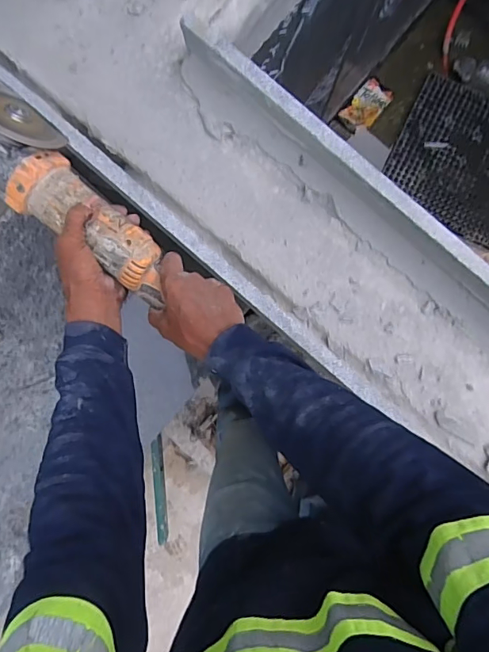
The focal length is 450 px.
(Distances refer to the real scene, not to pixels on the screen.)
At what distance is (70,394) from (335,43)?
0.976m

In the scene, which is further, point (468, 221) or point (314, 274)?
point (468, 221)

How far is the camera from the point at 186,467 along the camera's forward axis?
1677 millimetres

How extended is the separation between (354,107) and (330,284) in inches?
50.06

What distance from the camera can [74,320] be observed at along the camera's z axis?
1.553 ft

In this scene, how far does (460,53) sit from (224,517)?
5.545ft

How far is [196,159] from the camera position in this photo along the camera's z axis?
0.569m

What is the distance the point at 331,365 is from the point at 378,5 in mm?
969

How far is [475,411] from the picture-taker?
0.574 m

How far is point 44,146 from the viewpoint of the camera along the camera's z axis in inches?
19.20

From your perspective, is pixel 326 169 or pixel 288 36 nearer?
pixel 326 169

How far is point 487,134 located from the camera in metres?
1.547

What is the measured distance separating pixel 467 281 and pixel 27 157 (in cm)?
52.8

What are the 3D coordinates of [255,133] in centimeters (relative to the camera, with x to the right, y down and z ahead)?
(1.4, -24.5, 56.0)

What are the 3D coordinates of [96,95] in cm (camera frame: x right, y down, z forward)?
(-19.1, -29.8, 56.5)

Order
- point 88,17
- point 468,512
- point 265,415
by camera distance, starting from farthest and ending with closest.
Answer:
1. point 88,17
2. point 265,415
3. point 468,512

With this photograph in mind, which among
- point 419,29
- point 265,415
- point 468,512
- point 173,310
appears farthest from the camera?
point 419,29

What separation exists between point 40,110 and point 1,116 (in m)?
0.050

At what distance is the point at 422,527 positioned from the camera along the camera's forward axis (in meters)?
0.324

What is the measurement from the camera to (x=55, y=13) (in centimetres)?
55.7

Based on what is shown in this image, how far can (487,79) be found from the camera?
151.9 centimetres

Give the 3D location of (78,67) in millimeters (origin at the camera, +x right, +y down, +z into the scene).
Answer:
(-213, -332, 562)

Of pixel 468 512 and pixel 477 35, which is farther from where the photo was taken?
pixel 477 35
